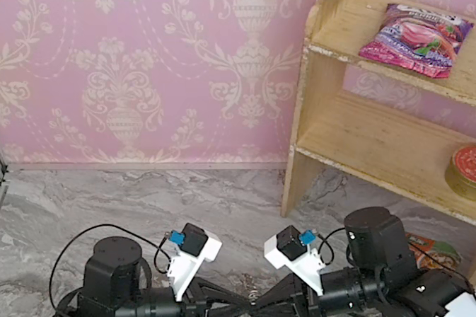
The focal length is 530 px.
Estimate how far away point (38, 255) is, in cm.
107.8
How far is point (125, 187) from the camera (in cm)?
119.4
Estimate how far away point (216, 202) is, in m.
1.166
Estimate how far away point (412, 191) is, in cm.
90.2
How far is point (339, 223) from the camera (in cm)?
113.5
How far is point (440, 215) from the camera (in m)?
0.883
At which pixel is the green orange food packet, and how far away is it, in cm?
(433, 254), 105.4 cm
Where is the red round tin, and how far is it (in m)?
(474, 173), 0.876 m
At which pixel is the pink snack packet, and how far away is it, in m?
(426, 42), 0.759 m
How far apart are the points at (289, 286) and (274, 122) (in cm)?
57.1
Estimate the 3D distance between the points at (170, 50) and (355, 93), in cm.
39.6
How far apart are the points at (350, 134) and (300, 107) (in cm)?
14.1
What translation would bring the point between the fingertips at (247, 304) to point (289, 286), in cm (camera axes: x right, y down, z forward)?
5.4, -3.0, -3.4
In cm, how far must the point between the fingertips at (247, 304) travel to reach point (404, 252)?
21.9
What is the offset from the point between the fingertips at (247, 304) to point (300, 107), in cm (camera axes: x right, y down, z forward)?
10.2, -31.1, 19.3
